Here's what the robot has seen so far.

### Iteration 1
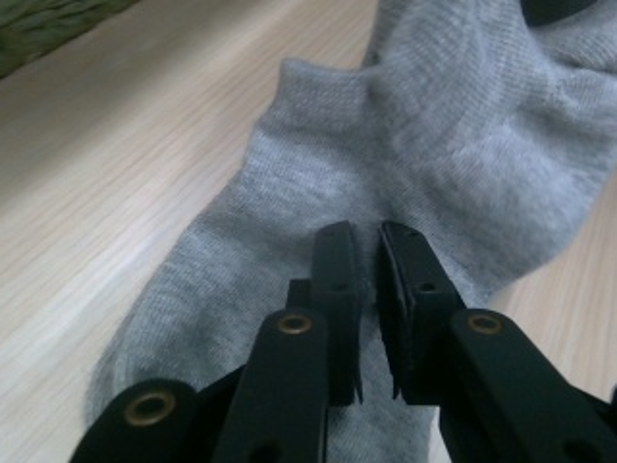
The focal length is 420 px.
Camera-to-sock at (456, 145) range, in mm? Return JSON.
{"value_mm": 113}
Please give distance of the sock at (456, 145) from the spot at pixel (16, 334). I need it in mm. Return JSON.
{"value_mm": 114}

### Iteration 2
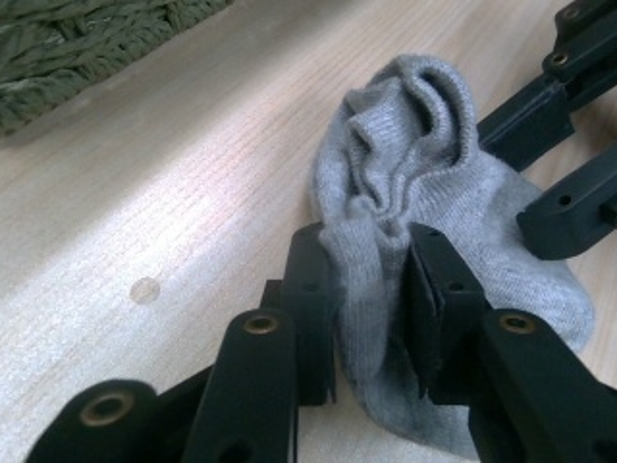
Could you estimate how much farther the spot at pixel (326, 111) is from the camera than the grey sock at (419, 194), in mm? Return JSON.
{"value_mm": 41}
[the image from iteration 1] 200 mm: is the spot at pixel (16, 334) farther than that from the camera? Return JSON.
{"value": false}
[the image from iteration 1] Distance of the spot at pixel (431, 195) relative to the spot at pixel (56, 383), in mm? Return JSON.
{"value_mm": 92}
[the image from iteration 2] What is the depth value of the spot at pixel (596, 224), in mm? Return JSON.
{"value_mm": 104}
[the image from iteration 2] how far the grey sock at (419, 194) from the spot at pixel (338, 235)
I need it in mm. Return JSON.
{"value_mm": 23}
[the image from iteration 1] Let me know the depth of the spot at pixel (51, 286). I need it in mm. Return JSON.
{"value_mm": 94}
